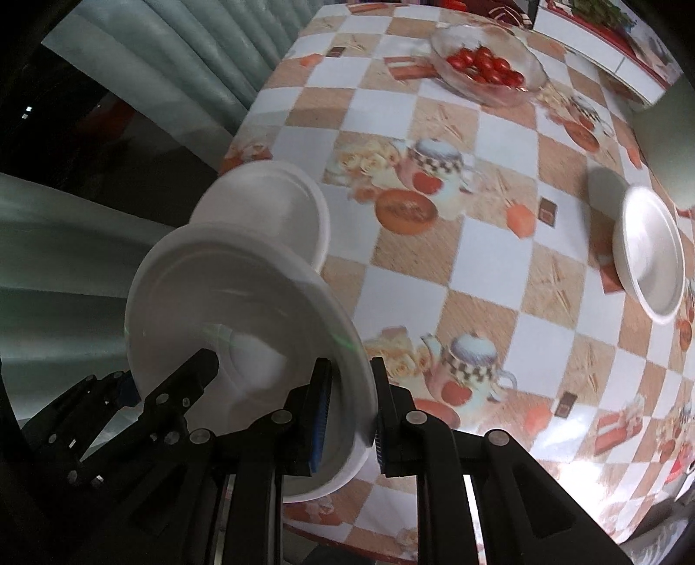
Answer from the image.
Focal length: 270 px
[request] Depth of point (403, 291) from the viewer?
[reply] Point (403, 291) sits about 23.9 cm away.
[request] Which one is deeper in the image, point (307, 343) or point (272, 478)?
[reply] Point (307, 343) is further.
[request] How far does the camera sit from point (470, 223)?
[reply] The camera is 23.1 cm from point (470, 223).
[request] How far off is point (344, 121) from whoever took this picture?
[reply] Approximately 26.9 cm.
[request] If I drew a straight line from point (470, 223) to point (272, 478), how long would it be?
[reply] It comes to 24.9 cm.
[request] Check whether point (484, 193) lies at a greater depth than point (339, 87). Return a boolean.
[reply] False
[request] Compute the norm of the vector from point (484, 193) to point (307, 343).
[reply] It comes to 22.0 cm.
